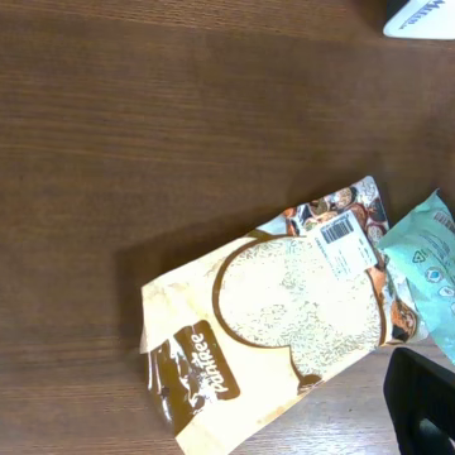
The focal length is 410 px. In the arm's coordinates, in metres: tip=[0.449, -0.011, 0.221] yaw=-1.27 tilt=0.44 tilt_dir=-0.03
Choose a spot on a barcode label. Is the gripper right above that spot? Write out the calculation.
Barcode label: at (340, 228)
Spot straight below the gripper: (139, 259)
Error right in the image ≈ 0.160 m
Error up in the image ≈ 0.028 m
Image right, in the arm's axes = (cos(yaw), sin(yaw)) = (cos(-1.27), sin(-1.27)) = (0.296, -0.955)
Image up, in the arm's axes = (-sin(yaw), cos(yaw)) = (0.955, 0.296)
Move = error right · image right + error up · image up = 0.160 · (0.296, -0.955) + 0.028 · (0.955, 0.296) = (0.074, -0.145) m
Goal = tip + move = (0.449, -0.011) + (0.074, -0.145) = (0.523, -0.156) m
Distance to move = √(0.074² + (-0.145)²) = 0.163 m
Lined up (within 0.02 m)? 0.163 ≥ 0.02, so no
